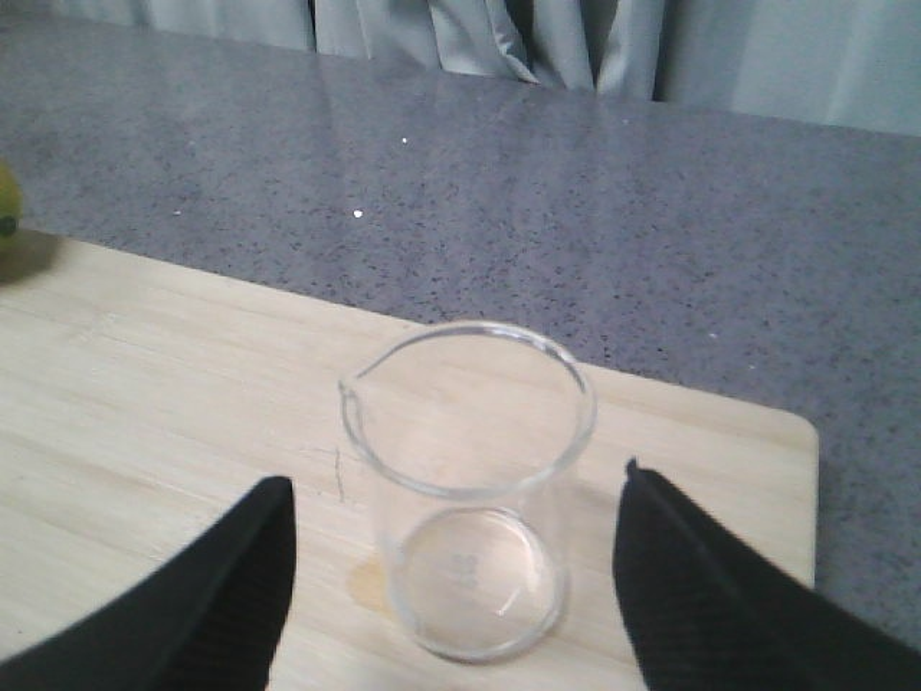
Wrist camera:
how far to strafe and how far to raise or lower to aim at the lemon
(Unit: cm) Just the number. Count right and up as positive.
-17.5, 2.2
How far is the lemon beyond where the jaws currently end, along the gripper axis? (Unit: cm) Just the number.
18.1
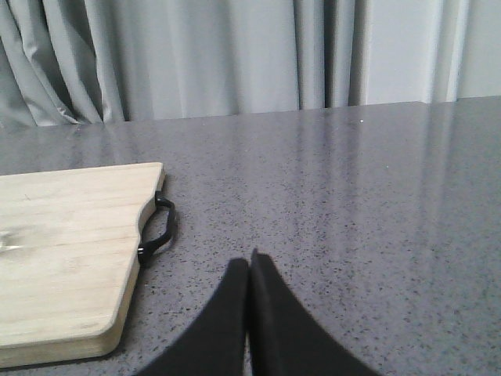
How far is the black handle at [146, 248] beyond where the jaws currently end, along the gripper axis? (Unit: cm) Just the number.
15.5
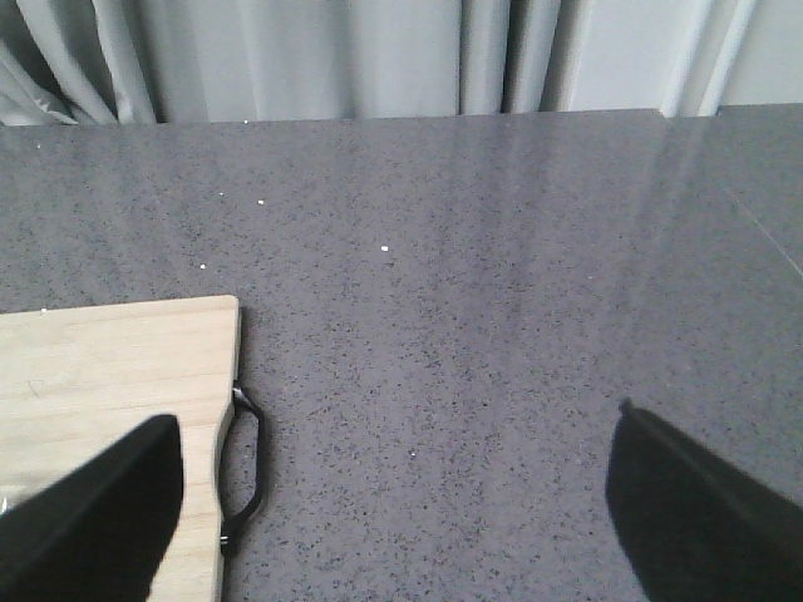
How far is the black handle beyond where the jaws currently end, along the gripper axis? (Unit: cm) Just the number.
17.0
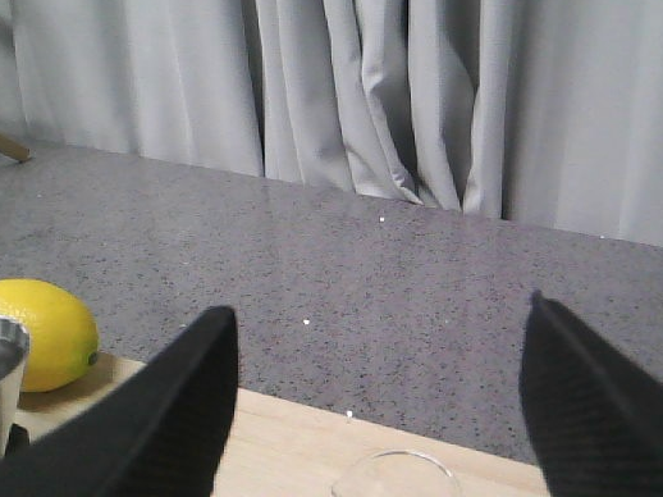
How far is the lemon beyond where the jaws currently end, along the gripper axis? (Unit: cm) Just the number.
21.7
